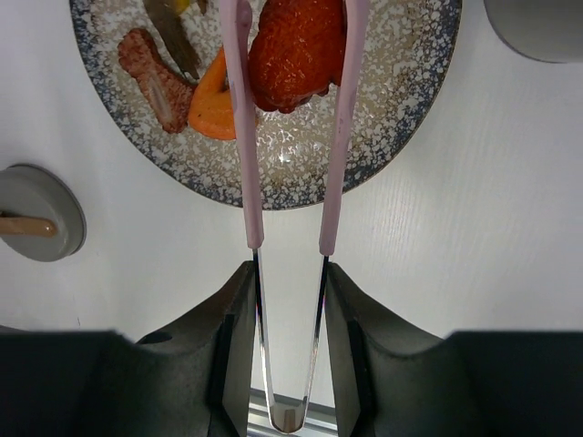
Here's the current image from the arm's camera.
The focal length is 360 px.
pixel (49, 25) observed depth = 29 cm
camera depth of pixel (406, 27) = 23 cm
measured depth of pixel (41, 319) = 47 cm
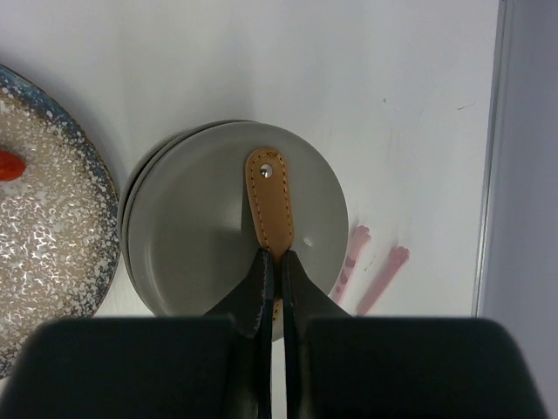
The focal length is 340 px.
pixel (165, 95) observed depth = 31 cm
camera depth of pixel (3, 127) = 27 cm
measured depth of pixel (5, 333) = 29 cm
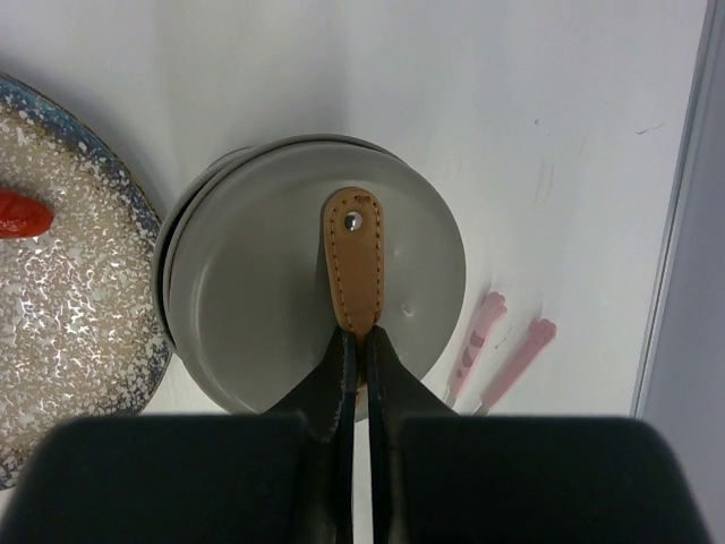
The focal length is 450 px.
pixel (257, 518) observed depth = 3 cm
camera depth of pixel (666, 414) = 52 cm
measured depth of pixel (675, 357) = 50 cm
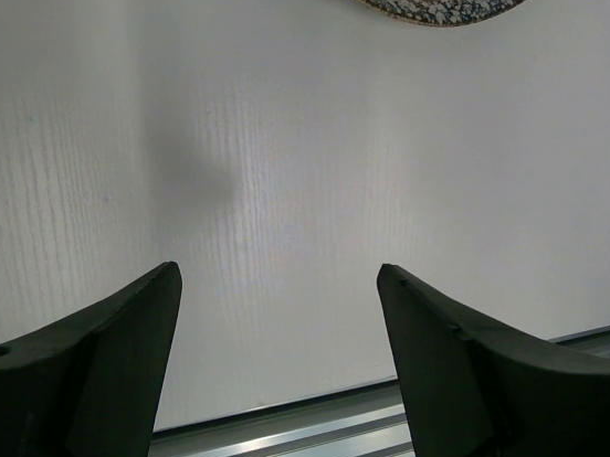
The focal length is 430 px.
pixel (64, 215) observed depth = 22 cm
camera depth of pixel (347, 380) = 32 cm
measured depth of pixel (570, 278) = 37 cm
